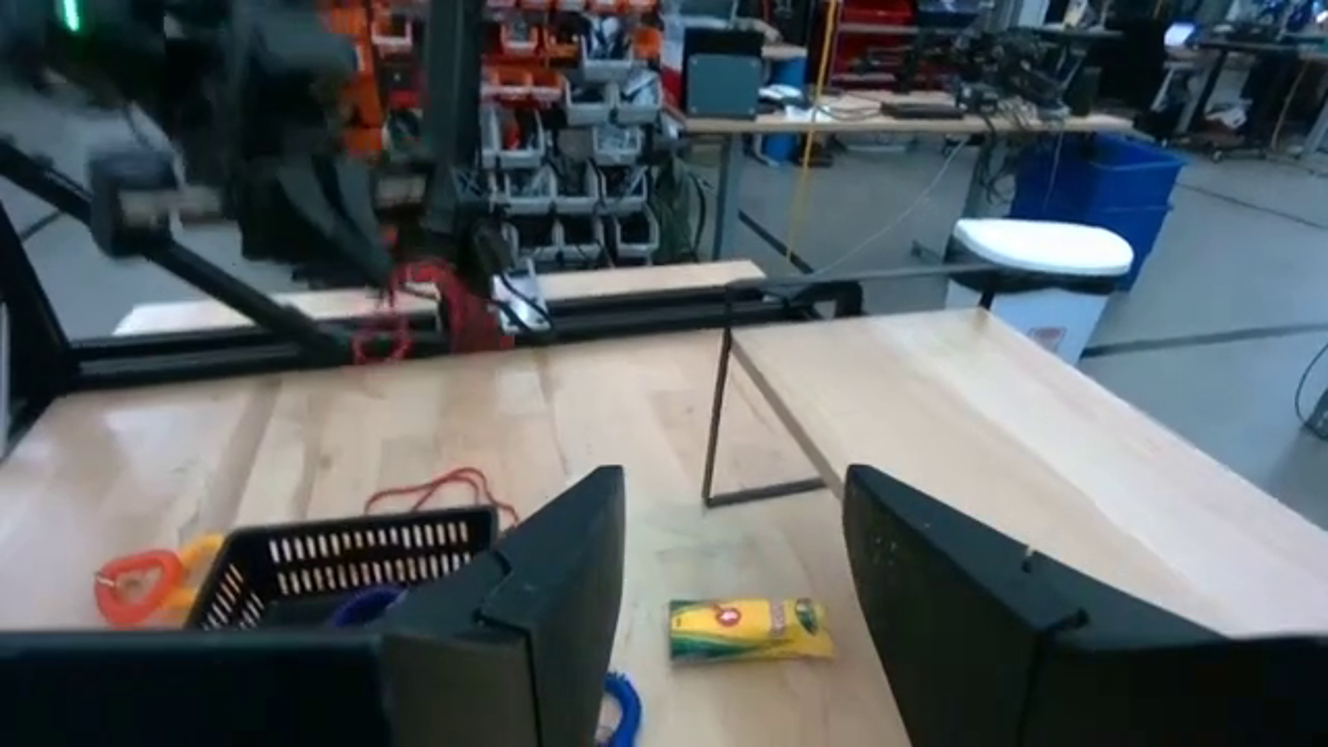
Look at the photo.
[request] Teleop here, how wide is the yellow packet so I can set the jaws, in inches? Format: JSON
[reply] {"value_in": 1.3}
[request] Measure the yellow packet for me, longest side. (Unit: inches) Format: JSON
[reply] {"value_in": 3.6}
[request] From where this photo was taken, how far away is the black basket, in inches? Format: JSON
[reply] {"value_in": 16.1}
